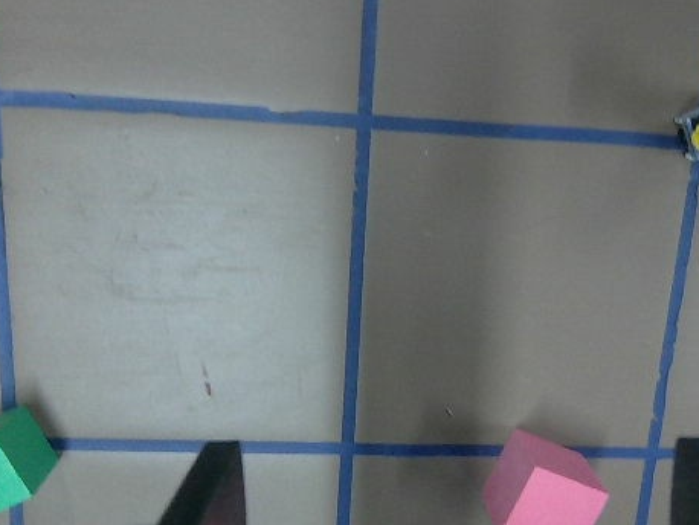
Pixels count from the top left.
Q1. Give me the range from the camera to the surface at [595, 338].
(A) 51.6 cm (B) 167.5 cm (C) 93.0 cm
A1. (A)

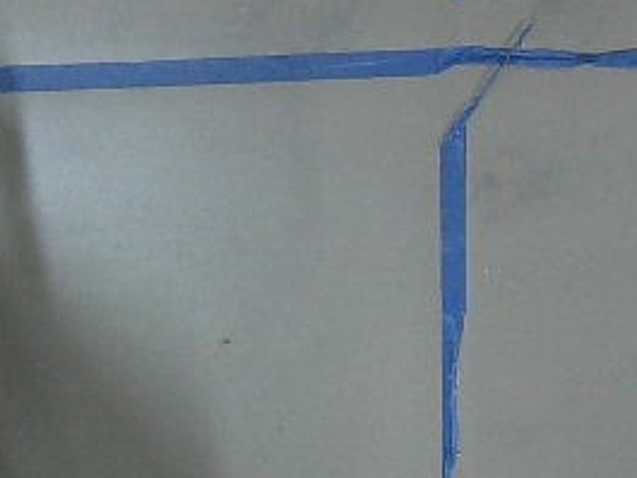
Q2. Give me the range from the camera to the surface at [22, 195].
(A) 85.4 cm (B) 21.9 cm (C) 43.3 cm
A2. (C)

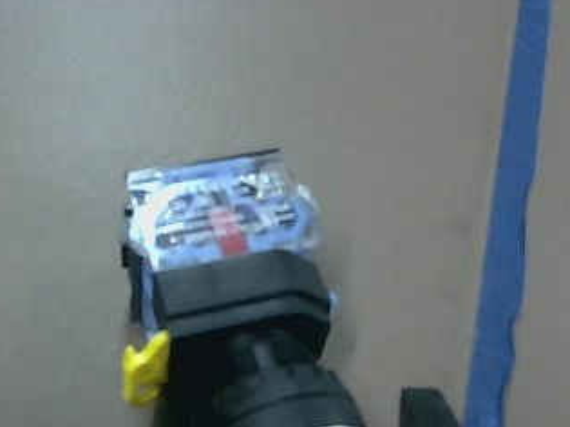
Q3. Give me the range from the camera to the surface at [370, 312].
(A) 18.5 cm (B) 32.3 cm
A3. (A)

